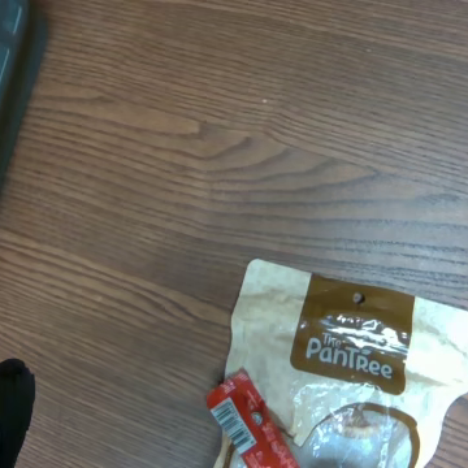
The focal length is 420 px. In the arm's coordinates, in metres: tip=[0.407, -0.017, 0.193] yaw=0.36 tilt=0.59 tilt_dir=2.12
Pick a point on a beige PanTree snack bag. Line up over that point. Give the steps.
Beige PanTree snack bag: pixel (354, 351)
Going straight down, the gripper lands at: (283, 318)
Offset right in the image ≈ 0.045 m
Offset up in the image ≈ -0.020 m
Image right, in the arm's axes = (cos(yaw), sin(yaw)) = (cos(0.36), sin(0.36)) = (0.936, 0.352)
Image up, in the arm's axes = (-sin(yaw), cos(yaw)) = (-0.352, 0.936)
Move = offset right × image right + offset up × image up = 0.045 × (0.936, 0.352) + (-0.020) × (-0.352, 0.936) = (0.049, -0.003) m
Target = tip + move = (0.407, -0.017) + (0.049, -0.003) = (0.456, -0.020) m
Length of the move = √(0.049² + (-0.003)²) = 0.049 m
Already lined up (within 0.02 m)? 0.049 ≥ 0.02, so no
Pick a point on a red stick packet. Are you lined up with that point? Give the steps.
Red stick packet: pixel (238, 408)
Going straight down, the gripper lands at: (283, 318)
Offset right in the image ≈ -0.029 m
Offset up in the image ≈ -0.057 m
Image right, in the arm's axes = (cos(yaw), sin(yaw)) = (cos(0.36), sin(0.36)) = (0.936, 0.352)
Image up, in the arm's axes = (-sin(yaw), cos(yaw)) = (-0.352, 0.936)
Move = offset right × image right + offset up × image up = -0.029 × (0.936, 0.352) + (-0.057) × (-0.352, 0.936) = (-0.007, -0.064) m
Target = tip + move = (0.407, -0.017) + (-0.007, -0.064) = (0.400, -0.081) m
Length of the move = √((-0.007)² + (-0.064)²) = 0.064 m
Lined up (within 0.02 m)? 0.064 ≥ 0.02, so no
